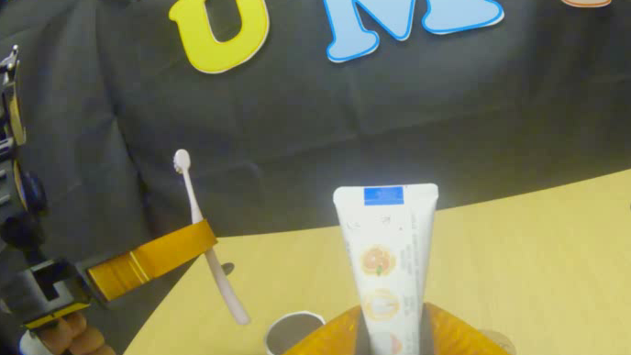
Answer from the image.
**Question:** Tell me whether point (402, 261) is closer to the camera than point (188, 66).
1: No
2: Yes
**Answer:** 2

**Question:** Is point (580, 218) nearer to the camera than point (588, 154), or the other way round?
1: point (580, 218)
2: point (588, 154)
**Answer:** 1

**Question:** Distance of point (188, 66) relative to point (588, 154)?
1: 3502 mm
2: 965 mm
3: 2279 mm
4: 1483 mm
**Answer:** 2

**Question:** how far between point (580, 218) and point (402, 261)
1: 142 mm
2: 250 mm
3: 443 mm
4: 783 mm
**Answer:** 3

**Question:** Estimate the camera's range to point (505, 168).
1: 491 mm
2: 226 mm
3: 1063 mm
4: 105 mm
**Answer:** 1

